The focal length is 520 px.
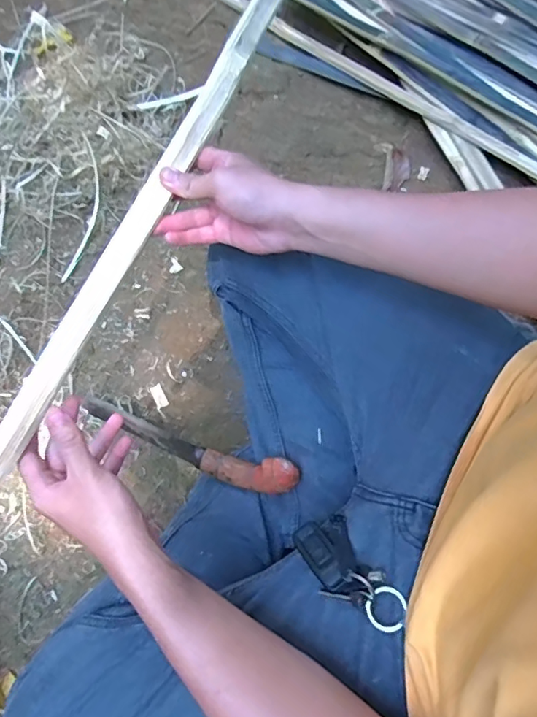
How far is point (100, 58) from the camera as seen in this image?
0.92m

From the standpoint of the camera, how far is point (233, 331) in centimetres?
58.1

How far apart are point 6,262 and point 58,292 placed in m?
0.11

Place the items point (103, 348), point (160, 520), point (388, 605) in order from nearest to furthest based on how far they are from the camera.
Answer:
point (388, 605) → point (160, 520) → point (103, 348)

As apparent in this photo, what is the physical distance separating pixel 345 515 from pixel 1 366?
1.847ft

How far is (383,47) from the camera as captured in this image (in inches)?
34.74

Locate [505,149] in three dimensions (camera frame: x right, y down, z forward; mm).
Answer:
(372, -327, 812)

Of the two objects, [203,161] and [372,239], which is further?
[203,161]

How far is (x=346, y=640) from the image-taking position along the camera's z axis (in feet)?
1.38

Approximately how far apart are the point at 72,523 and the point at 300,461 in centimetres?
25.1

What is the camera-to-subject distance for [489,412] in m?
0.45

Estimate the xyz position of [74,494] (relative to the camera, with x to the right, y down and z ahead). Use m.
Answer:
(-0.153, 0.107, 0.409)

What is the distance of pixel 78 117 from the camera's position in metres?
0.86

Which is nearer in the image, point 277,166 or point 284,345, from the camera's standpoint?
point 284,345

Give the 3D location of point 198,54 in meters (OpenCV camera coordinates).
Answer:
(-0.136, -0.589, 1.005)

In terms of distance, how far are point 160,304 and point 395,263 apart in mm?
478

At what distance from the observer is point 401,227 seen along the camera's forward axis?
1.316ft

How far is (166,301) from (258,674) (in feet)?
1.86

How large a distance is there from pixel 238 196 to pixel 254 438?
31.1 centimetres

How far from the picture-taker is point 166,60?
3.248ft

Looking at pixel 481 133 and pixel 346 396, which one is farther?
pixel 481 133

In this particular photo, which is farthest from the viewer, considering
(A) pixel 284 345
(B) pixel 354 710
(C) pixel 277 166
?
(C) pixel 277 166

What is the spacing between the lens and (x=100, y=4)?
1044 mm
